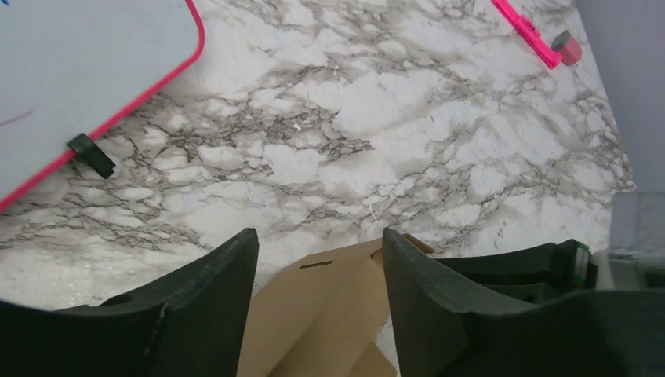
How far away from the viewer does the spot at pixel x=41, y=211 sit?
I'd estimate 0.244 m.
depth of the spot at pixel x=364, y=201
Maybe 0.361 m.
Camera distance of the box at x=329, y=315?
0.170 m from the camera.
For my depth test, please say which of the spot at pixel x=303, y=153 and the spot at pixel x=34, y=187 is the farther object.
The more distant is the spot at pixel x=303, y=153.
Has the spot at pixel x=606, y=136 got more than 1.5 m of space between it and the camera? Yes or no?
no
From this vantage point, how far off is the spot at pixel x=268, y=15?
Approximately 0.367 m.
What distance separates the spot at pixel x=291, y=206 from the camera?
Close to 0.325 m.
